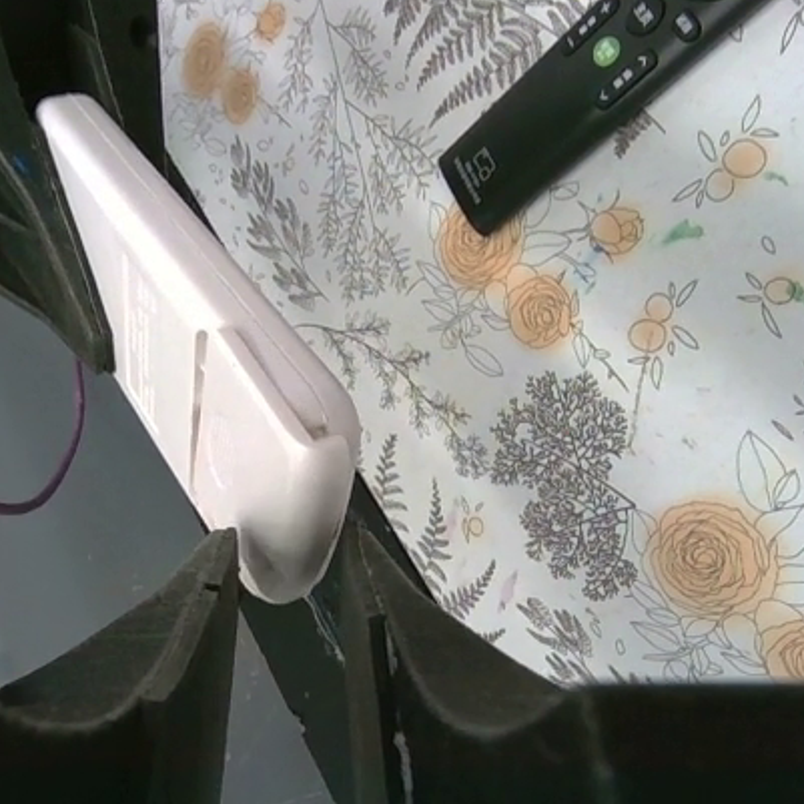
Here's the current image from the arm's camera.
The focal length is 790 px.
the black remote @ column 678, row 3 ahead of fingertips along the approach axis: 7.0 inches
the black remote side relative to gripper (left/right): Right
